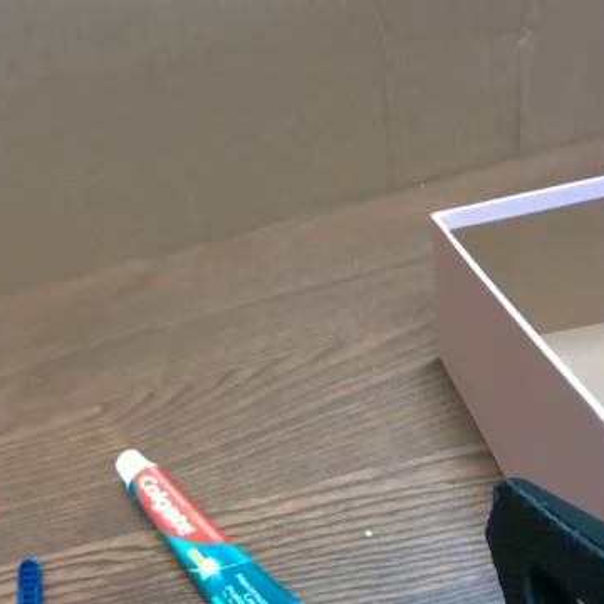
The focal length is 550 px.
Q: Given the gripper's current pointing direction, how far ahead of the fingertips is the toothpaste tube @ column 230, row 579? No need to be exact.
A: 10 cm forward.
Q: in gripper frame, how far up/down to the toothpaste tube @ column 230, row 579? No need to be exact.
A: 15 cm down.
